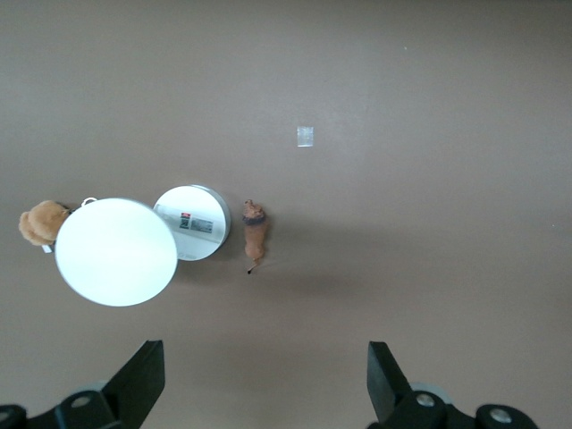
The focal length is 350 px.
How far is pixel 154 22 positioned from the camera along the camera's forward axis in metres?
0.518

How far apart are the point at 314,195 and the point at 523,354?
438 mm

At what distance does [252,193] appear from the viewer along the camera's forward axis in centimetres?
55.4

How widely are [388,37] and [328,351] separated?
1.661ft

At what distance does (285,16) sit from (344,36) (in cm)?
9.1

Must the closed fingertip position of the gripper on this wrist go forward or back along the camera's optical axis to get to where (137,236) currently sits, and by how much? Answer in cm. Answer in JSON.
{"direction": "forward", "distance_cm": 19.0}

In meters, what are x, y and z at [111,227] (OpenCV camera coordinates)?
(-0.180, 0.009, 0.349)

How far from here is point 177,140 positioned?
1.792 feet

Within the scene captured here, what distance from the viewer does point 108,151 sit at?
55.5 centimetres

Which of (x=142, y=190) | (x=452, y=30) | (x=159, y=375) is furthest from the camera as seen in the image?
(x=142, y=190)

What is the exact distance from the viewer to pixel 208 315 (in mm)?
593

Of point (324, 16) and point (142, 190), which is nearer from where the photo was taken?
point (324, 16)

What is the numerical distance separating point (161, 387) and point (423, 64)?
0.531 meters

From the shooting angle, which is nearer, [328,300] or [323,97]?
[323,97]

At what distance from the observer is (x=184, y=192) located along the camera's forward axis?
52.5cm

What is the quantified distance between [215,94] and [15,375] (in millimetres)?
628

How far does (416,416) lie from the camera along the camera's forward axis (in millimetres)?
97

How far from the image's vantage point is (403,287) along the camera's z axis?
0.564 m

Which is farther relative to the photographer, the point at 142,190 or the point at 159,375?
the point at 142,190

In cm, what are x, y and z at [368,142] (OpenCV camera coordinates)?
(12.2, -11.6, 52.9)

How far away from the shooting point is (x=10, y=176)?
0.571 meters

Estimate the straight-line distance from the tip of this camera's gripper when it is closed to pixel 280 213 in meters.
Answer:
0.398

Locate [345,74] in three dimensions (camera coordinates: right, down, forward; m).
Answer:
(0.084, -0.214, 0.514)

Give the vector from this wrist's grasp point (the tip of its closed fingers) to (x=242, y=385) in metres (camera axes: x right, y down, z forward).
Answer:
(-0.071, 0.234, 0.446)

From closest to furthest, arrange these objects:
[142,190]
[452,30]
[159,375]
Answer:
1. [159,375]
2. [452,30]
3. [142,190]

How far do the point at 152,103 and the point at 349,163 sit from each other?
322 millimetres

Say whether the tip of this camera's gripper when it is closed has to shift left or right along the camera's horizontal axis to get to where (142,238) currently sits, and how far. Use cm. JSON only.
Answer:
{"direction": "left", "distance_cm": 14.0}
